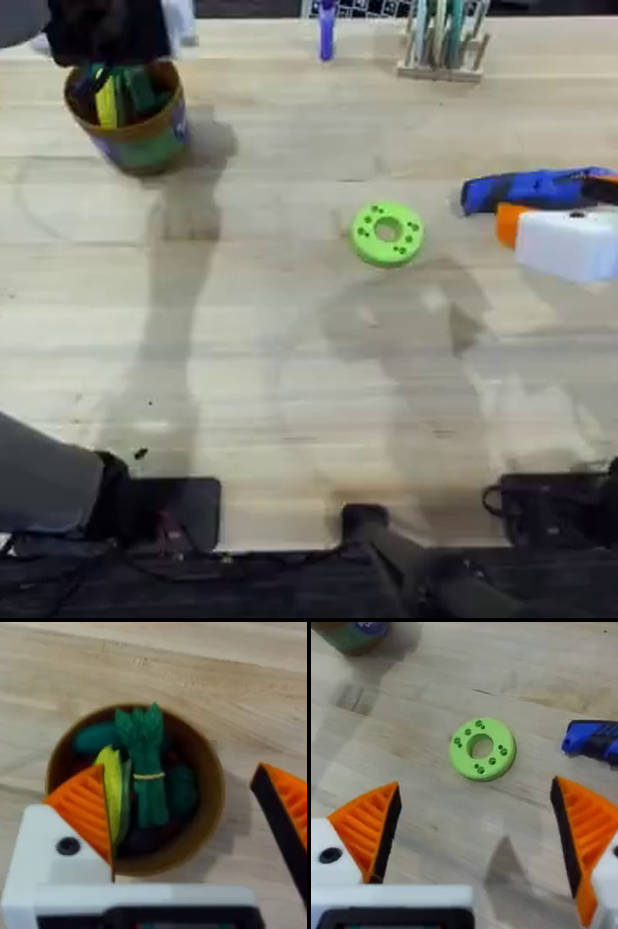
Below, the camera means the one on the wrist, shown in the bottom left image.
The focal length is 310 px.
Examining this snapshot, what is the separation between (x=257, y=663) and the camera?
39.6cm

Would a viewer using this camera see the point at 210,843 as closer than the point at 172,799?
No

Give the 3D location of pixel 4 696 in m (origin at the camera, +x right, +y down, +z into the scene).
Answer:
(-0.179, -0.095, 0.353)

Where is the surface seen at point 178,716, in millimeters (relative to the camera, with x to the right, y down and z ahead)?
(21, -51, 273)

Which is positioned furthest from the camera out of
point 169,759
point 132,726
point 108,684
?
point 108,684

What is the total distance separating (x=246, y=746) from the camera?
0.374 metres

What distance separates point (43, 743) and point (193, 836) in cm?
19.8

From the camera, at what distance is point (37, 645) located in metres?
0.370

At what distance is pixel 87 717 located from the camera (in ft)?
0.874

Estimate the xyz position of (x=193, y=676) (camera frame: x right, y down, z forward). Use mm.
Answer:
(46, -119, 384)

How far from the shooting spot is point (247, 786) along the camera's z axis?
365 millimetres

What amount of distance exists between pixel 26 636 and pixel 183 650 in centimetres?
19.6

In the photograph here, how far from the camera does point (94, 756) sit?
0.272 meters

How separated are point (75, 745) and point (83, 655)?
0.163 meters

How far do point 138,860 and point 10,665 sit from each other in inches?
10.99

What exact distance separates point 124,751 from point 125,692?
12.9 centimetres

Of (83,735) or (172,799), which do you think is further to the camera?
(172,799)

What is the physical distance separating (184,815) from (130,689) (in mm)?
170

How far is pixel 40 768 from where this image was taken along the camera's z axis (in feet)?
1.120

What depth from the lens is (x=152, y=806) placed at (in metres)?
0.258

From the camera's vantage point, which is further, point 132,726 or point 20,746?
point 20,746

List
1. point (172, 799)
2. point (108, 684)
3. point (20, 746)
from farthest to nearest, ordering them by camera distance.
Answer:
point (108, 684)
point (20, 746)
point (172, 799)

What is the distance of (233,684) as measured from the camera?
1.270ft
